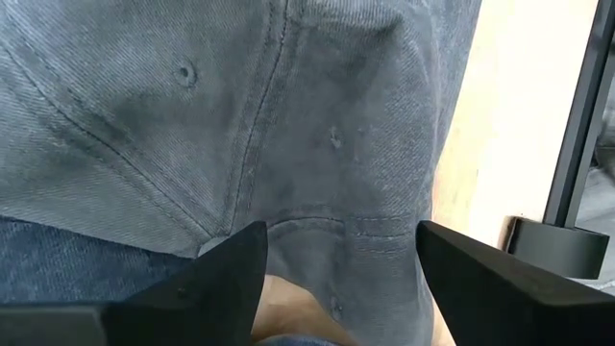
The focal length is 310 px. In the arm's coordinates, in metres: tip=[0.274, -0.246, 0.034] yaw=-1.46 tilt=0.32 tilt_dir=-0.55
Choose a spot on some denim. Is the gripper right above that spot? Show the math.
Denim: pixel (206, 115)
Where the gripper would land: (338, 230)
Gap right in the picture ~ -0.044 m
Gap up in the picture ~ 0.039 m
Picture right, in the arm's axes = (cos(yaw), sin(yaw)) = (cos(-1.46), sin(-1.46)) = (0.111, -0.994)
Picture up, in the arm's axes = (-sin(yaw), cos(yaw)) = (0.994, 0.111)
Move = gap right * picture right + gap up * picture up = -0.044 * (0.111, -0.994) + 0.039 * (0.994, 0.111) = (0.034, 0.048) m
Goal = tip + move = (0.274, -0.246) + (0.034, 0.048) = (0.308, -0.198) m
Distance to move = sqrt(0.034**2 + 0.048**2) = 0.059 m
Lined up (within 0.02 m)? 0.059 >= 0.02, so no
